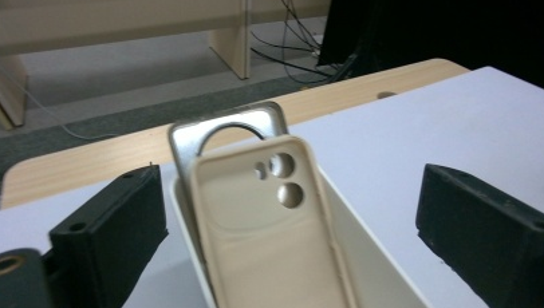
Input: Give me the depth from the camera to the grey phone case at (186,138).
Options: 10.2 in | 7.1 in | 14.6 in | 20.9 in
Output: 7.1 in
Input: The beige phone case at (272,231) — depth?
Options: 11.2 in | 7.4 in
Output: 7.4 in
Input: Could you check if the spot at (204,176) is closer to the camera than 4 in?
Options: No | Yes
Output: No
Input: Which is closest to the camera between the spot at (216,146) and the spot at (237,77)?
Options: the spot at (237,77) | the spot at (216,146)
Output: the spot at (216,146)
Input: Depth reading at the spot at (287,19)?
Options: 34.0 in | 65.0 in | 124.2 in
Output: 65.0 in
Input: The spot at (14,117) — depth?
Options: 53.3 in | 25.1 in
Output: 53.3 in
